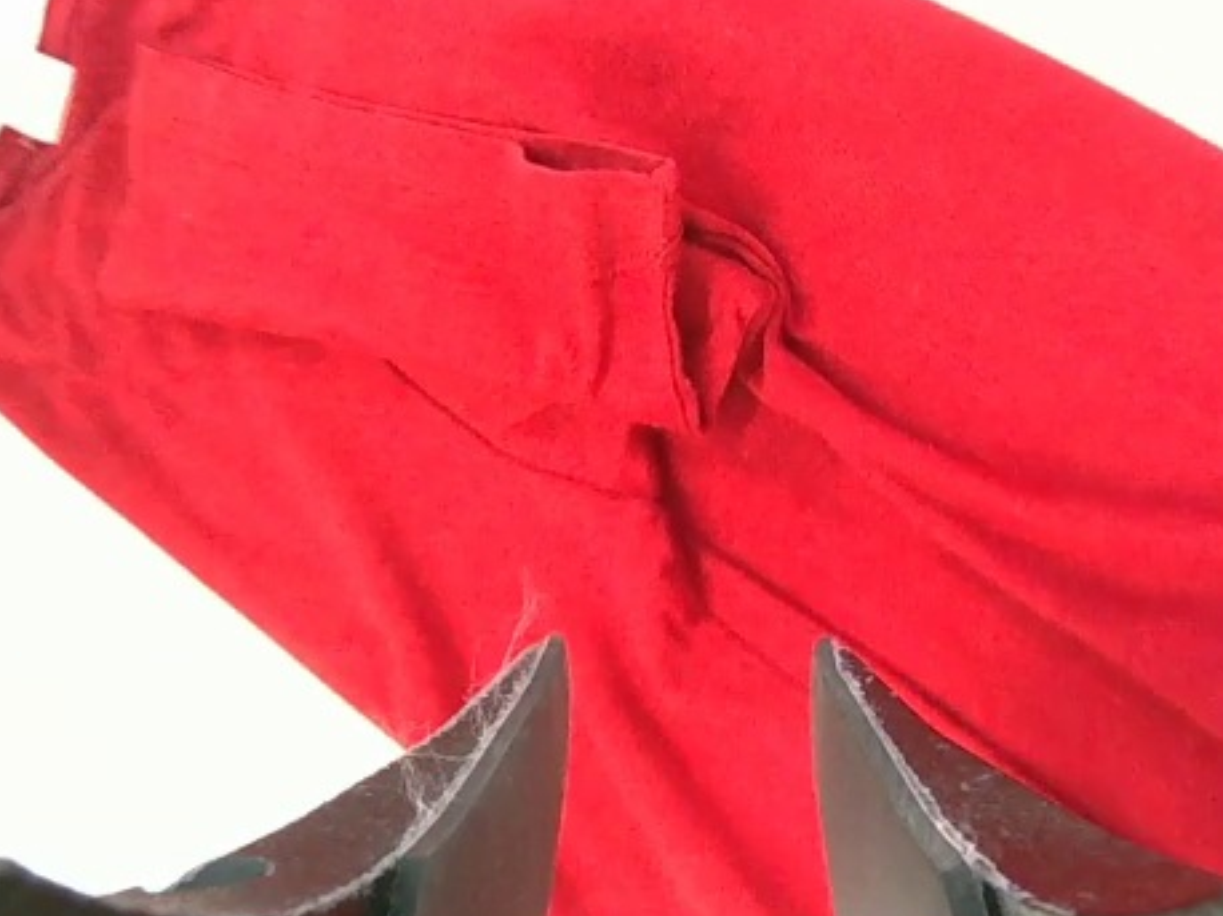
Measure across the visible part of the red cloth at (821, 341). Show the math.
True span ≈ 23.5 cm
Edge pixels: (558, 881), (976, 25)
Span in pixels = √((976 − 558)² + (881 − 25)²) = 953 px
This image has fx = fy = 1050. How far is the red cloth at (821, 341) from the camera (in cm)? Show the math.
Depth = focal length × true span ÷ span in pixels = 1050 × 23.5 ÷ 953 = 25.9 cm
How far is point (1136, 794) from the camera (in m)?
0.230
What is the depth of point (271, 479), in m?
0.306
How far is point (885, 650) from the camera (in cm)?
25.0
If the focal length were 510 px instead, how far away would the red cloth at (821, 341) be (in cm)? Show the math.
Depth = focal length × true span ÷ span in pixels = 510 × 23.5 ÷ 953 = 12.6 cm
